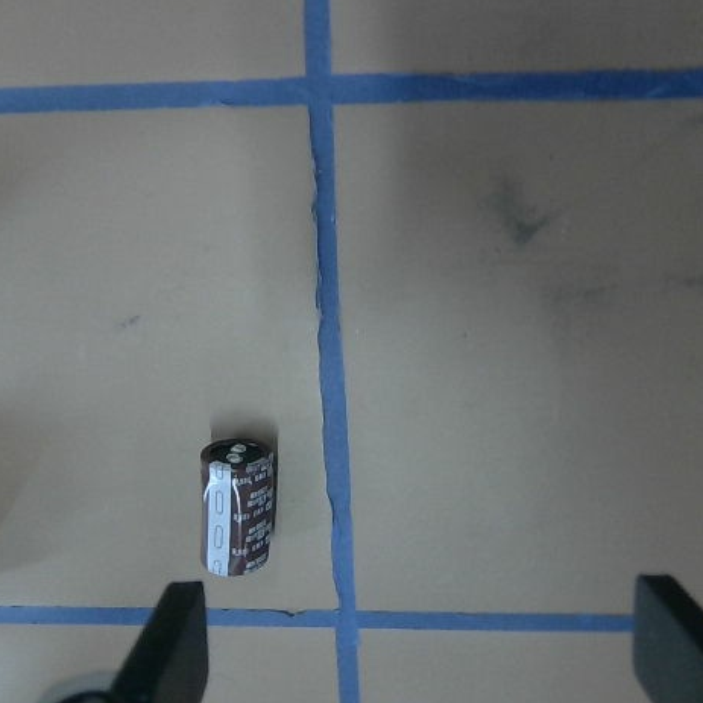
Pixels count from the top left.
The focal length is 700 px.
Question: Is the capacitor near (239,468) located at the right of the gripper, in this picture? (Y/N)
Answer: N.

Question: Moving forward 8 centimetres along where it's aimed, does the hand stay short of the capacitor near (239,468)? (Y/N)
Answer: Y.

